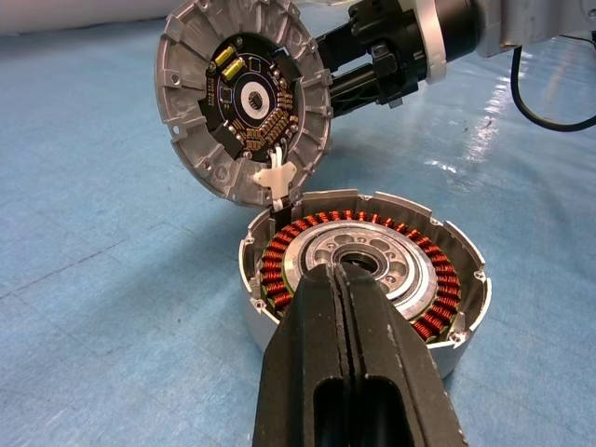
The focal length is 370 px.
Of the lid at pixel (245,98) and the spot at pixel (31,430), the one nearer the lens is the spot at pixel (31,430).
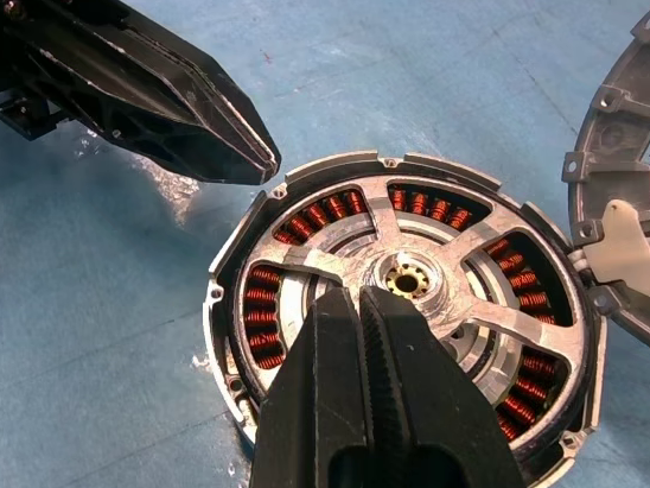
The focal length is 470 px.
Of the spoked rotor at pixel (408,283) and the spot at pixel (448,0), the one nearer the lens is the spoked rotor at pixel (408,283).
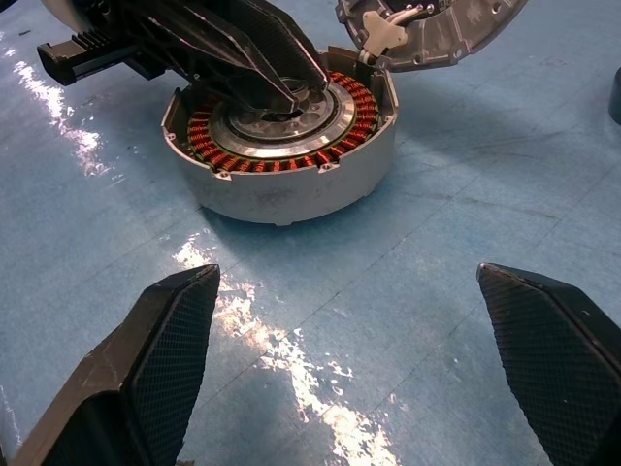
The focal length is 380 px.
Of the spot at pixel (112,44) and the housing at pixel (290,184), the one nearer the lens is the housing at pixel (290,184).
